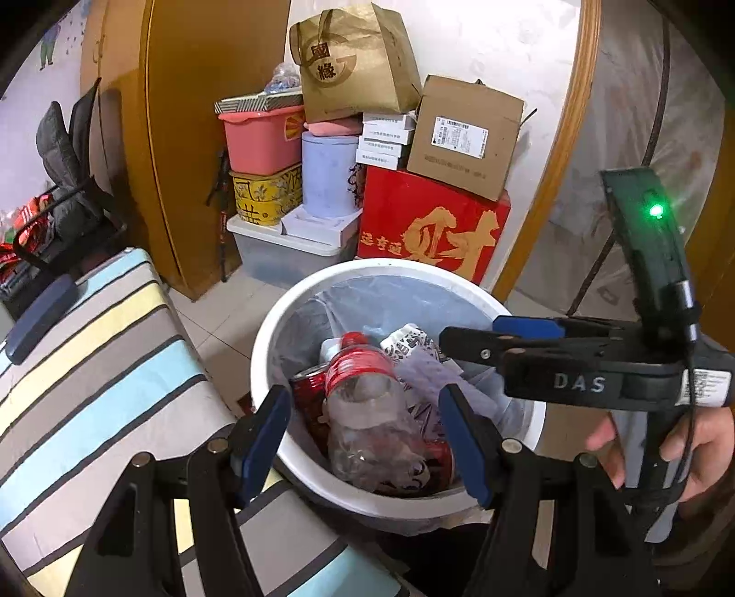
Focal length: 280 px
* **camera range to the surface at (280, 290):** 39.1 inches
* **less depth (the surface at (437, 484) vs the surface at (266, 246)):** the surface at (437, 484)
* **measured depth of the surface at (408, 75):** 19.0 inches
* **the surface at (508, 238) z distance from camera:** 31.1 inches
